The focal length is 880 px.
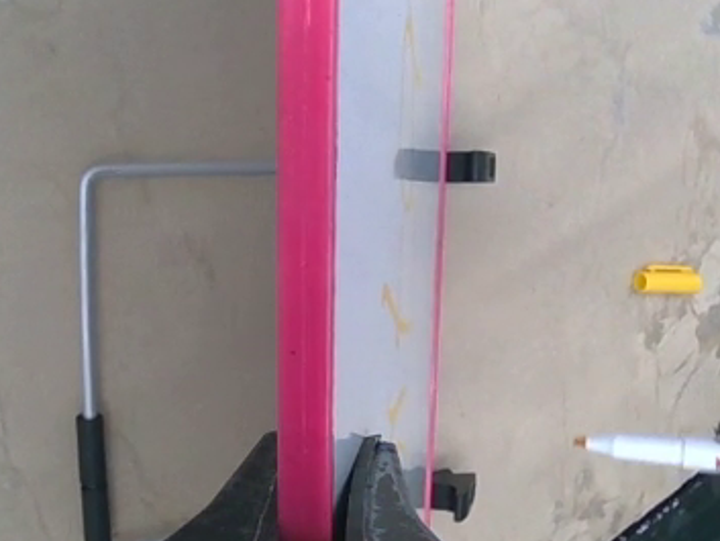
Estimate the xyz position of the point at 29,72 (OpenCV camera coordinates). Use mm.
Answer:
(-113, -67, 302)

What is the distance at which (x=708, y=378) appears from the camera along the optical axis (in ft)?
1.67

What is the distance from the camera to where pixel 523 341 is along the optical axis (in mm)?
434

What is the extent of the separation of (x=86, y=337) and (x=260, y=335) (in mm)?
70

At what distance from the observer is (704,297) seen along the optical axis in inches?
19.36

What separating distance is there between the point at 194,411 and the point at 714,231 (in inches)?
12.03

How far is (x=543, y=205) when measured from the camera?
16.63 inches

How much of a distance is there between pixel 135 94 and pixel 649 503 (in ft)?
1.22

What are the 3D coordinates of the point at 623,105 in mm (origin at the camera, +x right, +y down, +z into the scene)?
(130, -81, 435)

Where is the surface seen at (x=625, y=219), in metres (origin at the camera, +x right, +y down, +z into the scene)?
(0.137, -0.026, 0.451)

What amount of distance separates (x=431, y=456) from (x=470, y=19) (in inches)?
7.87

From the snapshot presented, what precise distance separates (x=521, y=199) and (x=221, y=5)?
0.547 ft

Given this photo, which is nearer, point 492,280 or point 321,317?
point 321,317

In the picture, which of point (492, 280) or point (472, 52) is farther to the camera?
point (492, 280)

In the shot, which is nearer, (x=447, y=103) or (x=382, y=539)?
(x=382, y=539)

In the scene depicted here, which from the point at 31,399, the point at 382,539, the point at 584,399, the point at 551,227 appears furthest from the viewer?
the point at 584,399

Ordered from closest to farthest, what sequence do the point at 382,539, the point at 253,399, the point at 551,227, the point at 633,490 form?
the point at 382,539
the point at 253,399
the point at 551,227
the point at 633,490

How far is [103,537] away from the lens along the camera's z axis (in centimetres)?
34.2

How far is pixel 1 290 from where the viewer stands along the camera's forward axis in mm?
310

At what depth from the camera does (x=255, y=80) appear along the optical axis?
34.2 centimetres

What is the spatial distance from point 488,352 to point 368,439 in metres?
0.29

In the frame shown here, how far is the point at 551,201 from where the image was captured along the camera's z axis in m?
0.42

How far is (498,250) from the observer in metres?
0.41
